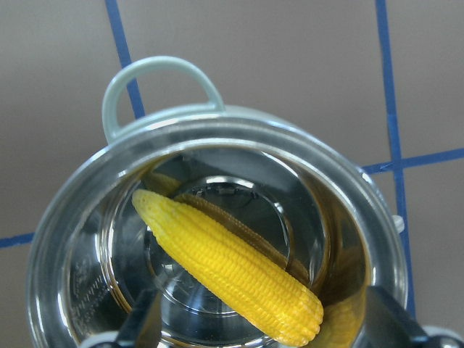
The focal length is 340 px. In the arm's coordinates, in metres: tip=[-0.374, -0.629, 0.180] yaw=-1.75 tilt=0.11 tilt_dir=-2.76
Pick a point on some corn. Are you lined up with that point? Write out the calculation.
Corn: at (235, 272)
Going straight down, the gripper lands at: (238, 207)
Gap right in the image ≈ -0.006 m
Gap up in the image ≈ -0.032 m
Image right, in the arm's axes = (cos(yaw), sin(yaw)) = (cos(-1.75), sin(-1.75)) = (-0.178, -0.984)
Image up, in the arm's axes = (-sin(yaw), cos(yaw)) = (0.984, -0.178)
Move = gap right × image right + gap up × image up = -0.006 × (-0.178, -0.984) + (-0.032) × (0.984, -0.178) = (-0.030, 0.012) m
Target = tip + move = (-0.374, -0.629) + (-0.030, 0.012) = (-0.404, -0.617) m
Distance to move = √((-0.030)² + 0.012²) = 0.032 m
Lined up (within 0.02 m)? 0.032 ≥ 0.02, so no
